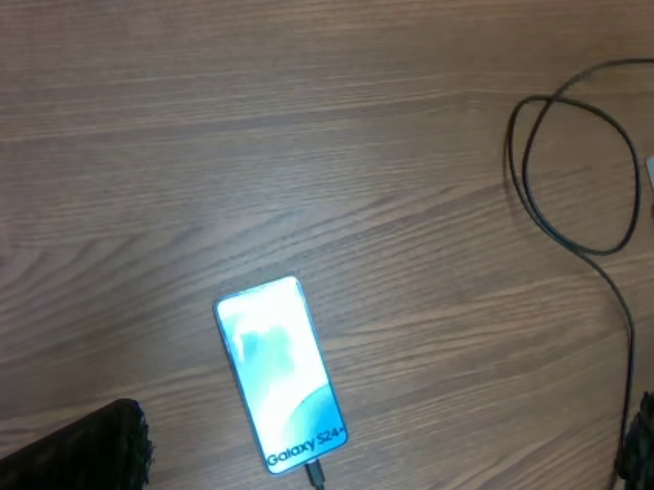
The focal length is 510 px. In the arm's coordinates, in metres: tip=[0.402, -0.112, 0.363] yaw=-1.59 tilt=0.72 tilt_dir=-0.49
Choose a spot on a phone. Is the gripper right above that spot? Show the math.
Phone: pixel (264, 317)
Where the gripper would land: (232, 356)
Gap right in the picture ≈ 0.024 m
Gap up in the picture ≈ 0.034 m
Picture right, in the arm's axes = (cos(yaw), sin(yaw)) = (cos(-1.59), sin(-1.59)) = (-0.019, -1.000)
Picture up, in the arm's axes = (-sin(yaw), cos(yaw)) = (1.000, -0.019)
Move = gap right * picture right + gap up * picture up = 0.024 * (-0.019, -1.000) + 0.034 * (1.000, -0.019) = (0.034, -0.025) m
Goal = tip + move = (0.402, -0.112) + (0.034, -0.025) = (0.436, -0.137) m
Length of the move = sqrt(0.034^2 + (-0.025)^2) = 0.042 m
Lined up (within 0.02 m)? 0.042 >= 0.02, so no
